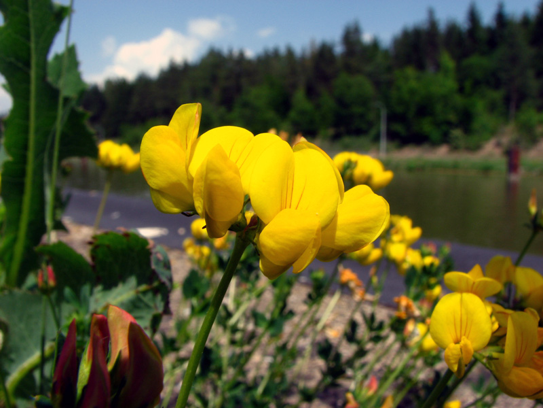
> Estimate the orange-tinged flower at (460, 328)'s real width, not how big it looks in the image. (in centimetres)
0.8 centimeters
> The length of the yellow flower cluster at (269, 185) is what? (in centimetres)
2.8 centimeters
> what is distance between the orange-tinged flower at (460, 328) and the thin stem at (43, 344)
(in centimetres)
6.5 centimeters
